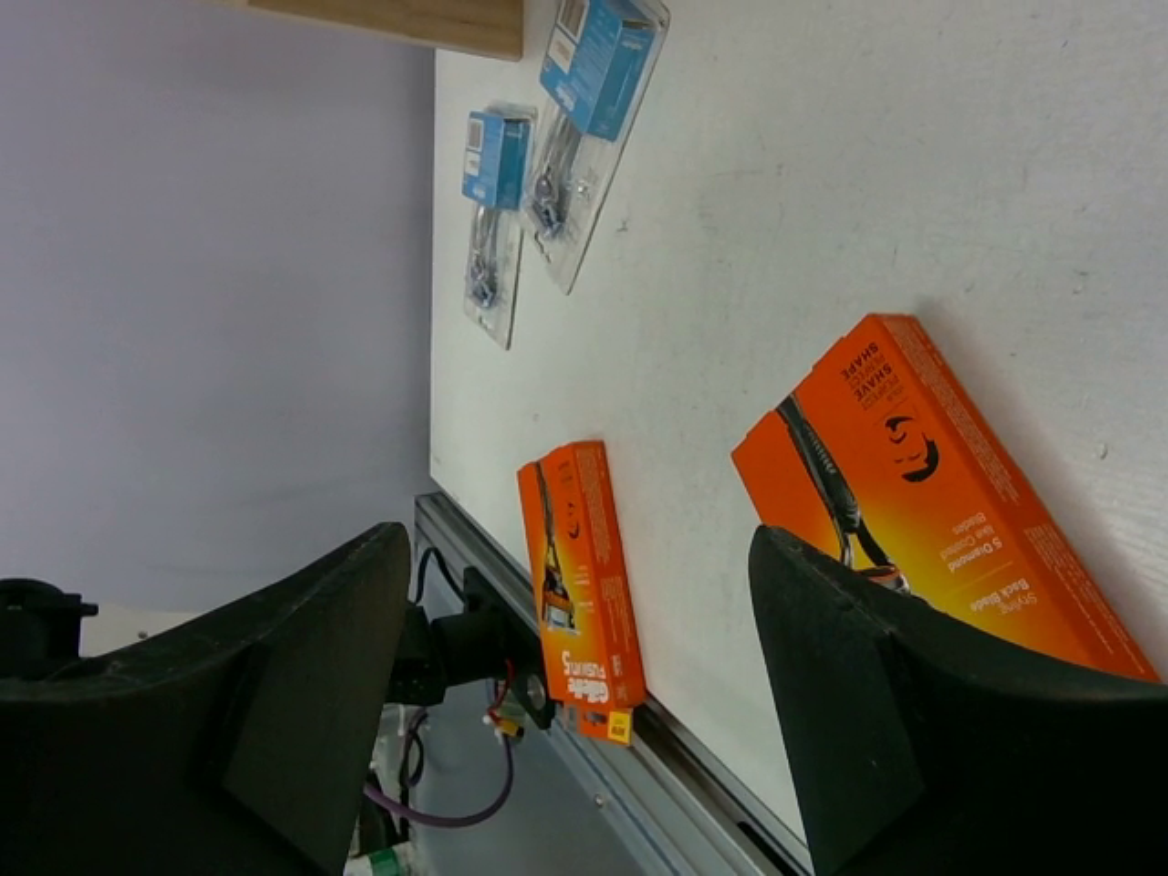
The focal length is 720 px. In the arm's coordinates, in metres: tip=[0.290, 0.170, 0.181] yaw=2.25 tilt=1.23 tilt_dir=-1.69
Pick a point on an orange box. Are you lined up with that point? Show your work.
Orange box: at (566, 488)
Where the gripper would land if lowered straight down: (1063, 463)
Offset right in the picture ≈ -0.304 m
Offset up in the picture ≈ -0.060 m
Picture right, in the arm's axes = (cos(yaw), sin(yaw)) = (cos(2.25), sin(2.25)) = (-0.628, 0.778)
Picture up, in the arm's axes = (-sin(yaw), cos(yaw)) = (-0.778, -0.628)
Move = offset right * picture right + offset up * picture up = -0.304 * (-0.628, 0.778) + (-0.060) * (-0.778, -0.628) = (0.238, -0.199) m
New position = tip + move = (0.290, 0.170) + (0.238, -0.199) = (0.528, -0.029) m
Length of the move = sqrt(0.238^2 + (-0.199)^2) = 0.310 m
Lined up (within 0.02 m)? 0.310 >= 0.02, so no
